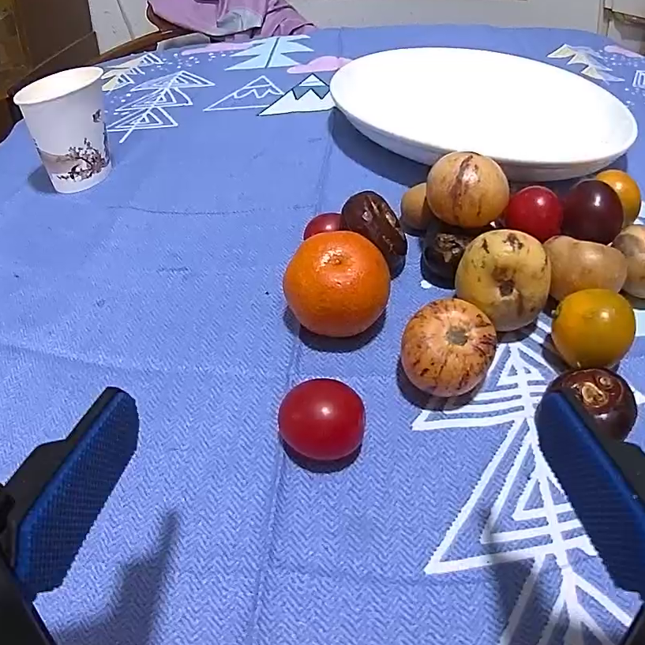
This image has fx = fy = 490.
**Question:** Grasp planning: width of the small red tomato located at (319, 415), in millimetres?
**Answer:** 30 millimetres

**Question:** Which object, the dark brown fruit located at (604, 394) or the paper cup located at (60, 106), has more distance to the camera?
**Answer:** The paper cup

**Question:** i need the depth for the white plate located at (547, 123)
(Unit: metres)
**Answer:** 0.391 metres

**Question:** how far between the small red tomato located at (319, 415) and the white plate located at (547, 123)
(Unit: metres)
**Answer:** 0.348 metres

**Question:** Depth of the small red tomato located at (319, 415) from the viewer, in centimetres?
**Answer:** 16.0 centimetres

